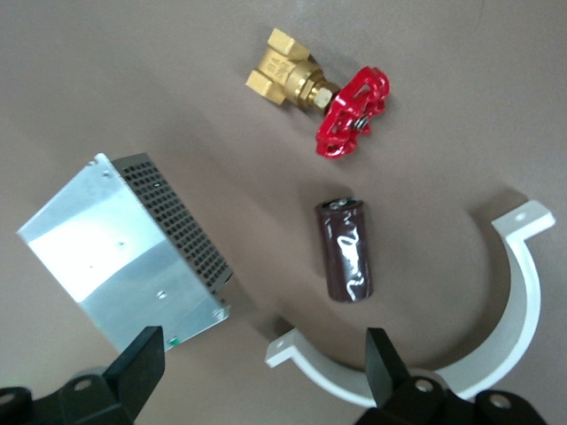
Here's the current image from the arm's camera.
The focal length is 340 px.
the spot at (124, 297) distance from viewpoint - 24 cm
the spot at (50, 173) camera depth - 26 cm
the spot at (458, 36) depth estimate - 18 cm
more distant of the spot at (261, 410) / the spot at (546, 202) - the spot at (261, 410)
